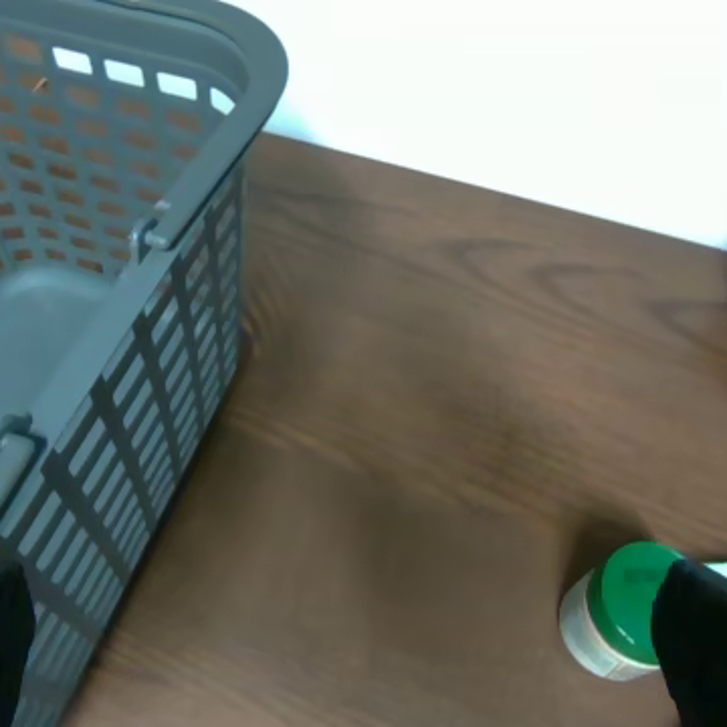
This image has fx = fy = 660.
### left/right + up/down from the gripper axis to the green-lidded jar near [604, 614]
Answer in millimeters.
152 right, 221 down

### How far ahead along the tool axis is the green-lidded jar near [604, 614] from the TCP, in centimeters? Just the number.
20.2

